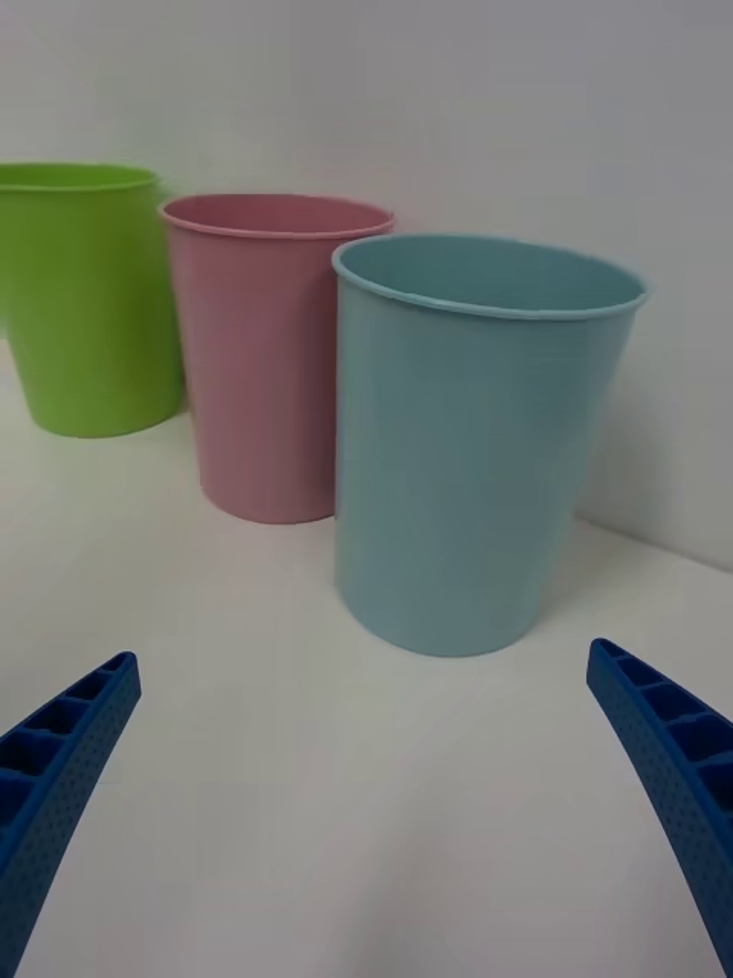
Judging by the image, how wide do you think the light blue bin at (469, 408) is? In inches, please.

5.4

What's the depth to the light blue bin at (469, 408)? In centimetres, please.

28.3

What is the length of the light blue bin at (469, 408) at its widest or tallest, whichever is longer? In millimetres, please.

261

